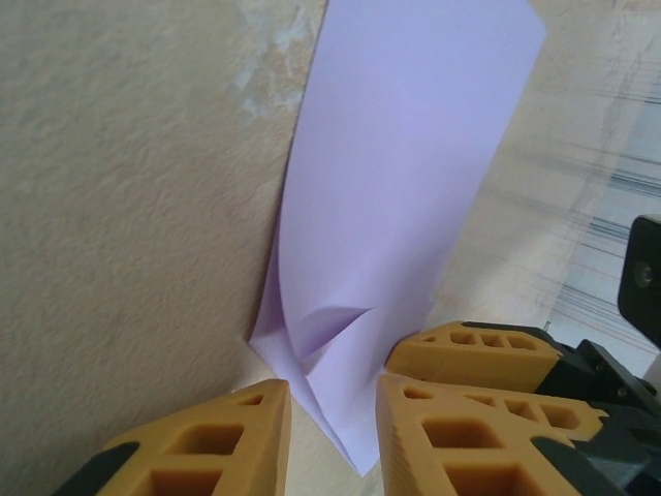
To line up on the paper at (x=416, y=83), the camera view shows the gripper should go up.
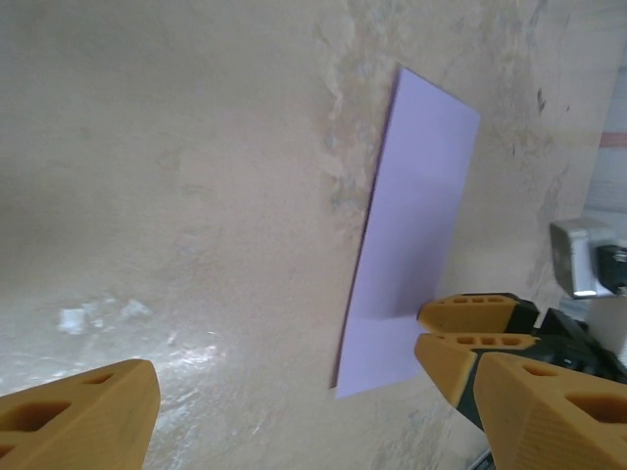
To line up on the paper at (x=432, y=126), the camera view shows the gripper should go up.
